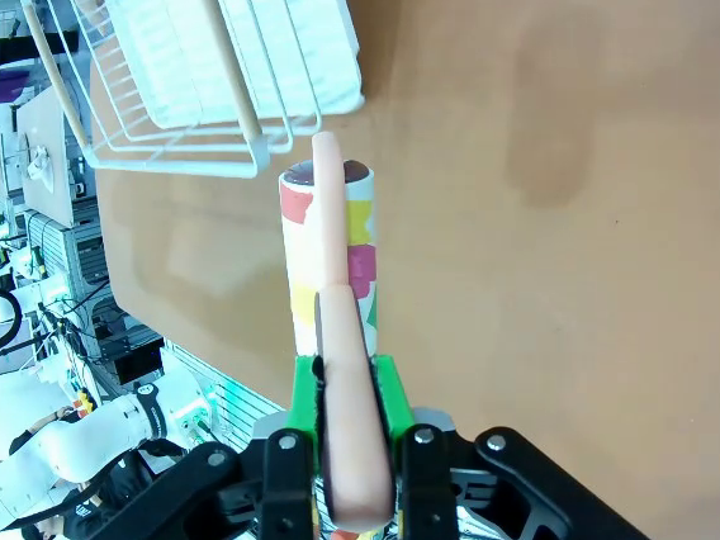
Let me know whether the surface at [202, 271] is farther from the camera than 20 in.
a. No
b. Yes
b. Yes
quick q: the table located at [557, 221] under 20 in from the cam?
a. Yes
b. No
a. Yes
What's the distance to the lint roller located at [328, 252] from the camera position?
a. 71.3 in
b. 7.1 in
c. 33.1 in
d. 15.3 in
b. 7.1 in
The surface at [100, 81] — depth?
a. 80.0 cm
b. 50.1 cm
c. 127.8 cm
a. 80.0 cm
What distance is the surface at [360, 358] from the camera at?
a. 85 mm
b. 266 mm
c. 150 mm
c. 150 mm
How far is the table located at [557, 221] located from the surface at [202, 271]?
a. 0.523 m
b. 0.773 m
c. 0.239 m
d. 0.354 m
a. 0.523 m
